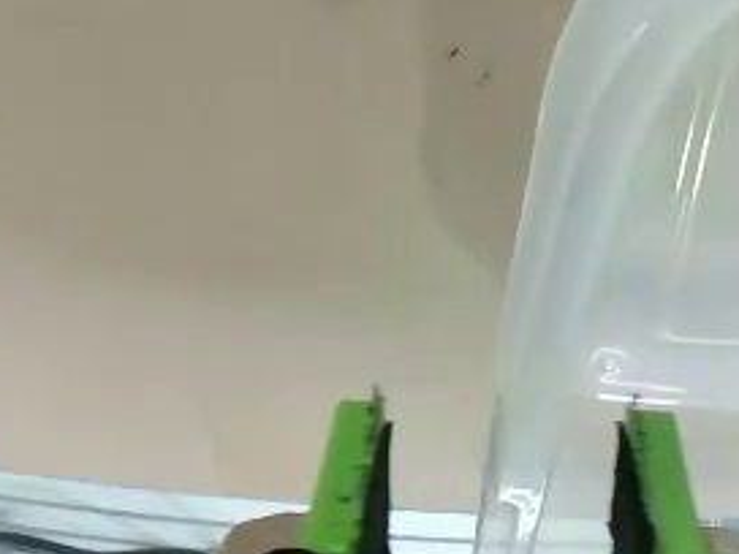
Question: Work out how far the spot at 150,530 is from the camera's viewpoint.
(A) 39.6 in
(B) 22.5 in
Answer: B

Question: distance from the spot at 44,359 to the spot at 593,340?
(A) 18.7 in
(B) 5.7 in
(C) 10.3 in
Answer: B

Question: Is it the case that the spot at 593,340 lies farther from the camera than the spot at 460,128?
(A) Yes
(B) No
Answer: A

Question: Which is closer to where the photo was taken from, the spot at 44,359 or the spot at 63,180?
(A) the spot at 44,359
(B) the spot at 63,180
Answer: B

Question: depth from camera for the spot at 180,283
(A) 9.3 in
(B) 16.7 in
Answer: A

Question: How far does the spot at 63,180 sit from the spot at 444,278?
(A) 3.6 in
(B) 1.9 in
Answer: A

